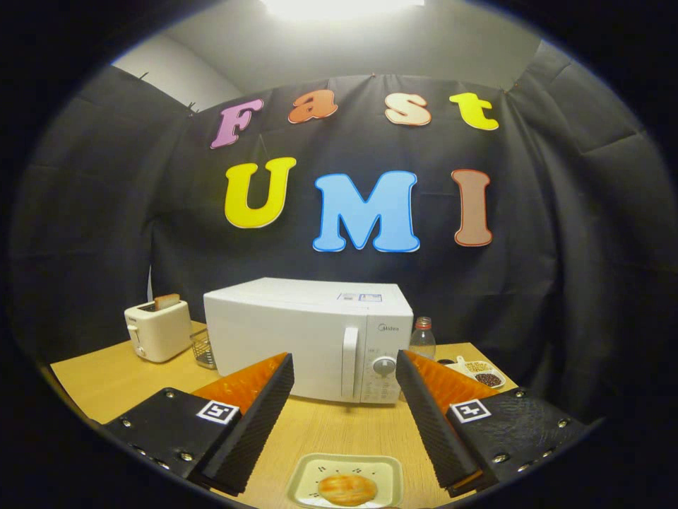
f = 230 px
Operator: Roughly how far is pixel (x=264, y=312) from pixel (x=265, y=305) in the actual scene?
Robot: approximately 1.5cm
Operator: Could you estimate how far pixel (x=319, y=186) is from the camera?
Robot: approximately 75.5cm
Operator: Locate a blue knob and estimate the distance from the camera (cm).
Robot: This image doesn't seem to have a blue knob in it.
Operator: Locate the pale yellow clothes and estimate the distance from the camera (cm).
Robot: I can't find the pale yellow clothes in this picture.
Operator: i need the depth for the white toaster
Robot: approximately 43.6cm
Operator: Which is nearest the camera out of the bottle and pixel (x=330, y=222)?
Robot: the bottle
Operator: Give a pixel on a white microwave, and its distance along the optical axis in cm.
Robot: (x=306, y=339), 36.7cm
